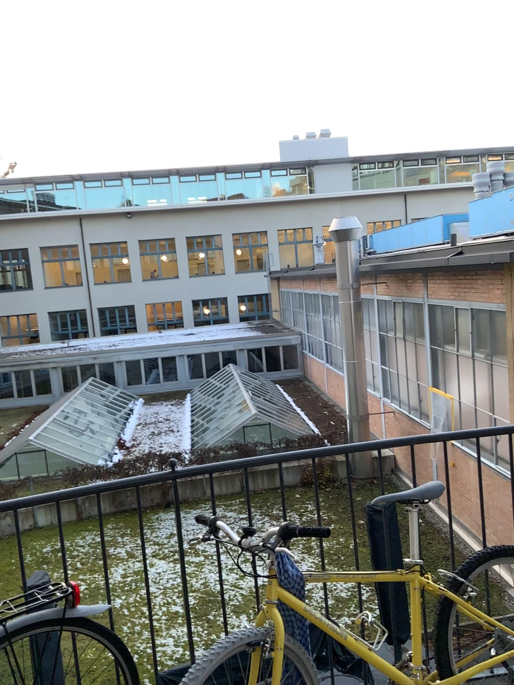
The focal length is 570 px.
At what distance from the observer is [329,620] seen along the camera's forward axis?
2.02 metres

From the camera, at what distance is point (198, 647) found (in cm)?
192

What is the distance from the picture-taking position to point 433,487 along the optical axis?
2055mm

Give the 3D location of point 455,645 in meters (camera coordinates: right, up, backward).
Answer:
(0.67, -1.05, -1.93)

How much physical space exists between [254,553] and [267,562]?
0.16 ft

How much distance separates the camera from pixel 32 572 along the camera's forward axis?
187 cm

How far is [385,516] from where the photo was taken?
2006mm

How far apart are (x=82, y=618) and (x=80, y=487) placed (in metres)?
0.41

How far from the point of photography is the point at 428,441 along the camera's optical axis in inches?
84.4

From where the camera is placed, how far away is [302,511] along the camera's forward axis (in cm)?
226

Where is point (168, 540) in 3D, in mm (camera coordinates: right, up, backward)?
(-300, -707, -1963)

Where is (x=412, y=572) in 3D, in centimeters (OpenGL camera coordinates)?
(54, -82, -198)

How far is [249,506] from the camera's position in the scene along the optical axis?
2.17 m

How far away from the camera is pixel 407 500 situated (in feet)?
6.63

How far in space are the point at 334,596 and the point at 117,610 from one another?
78 centimetres
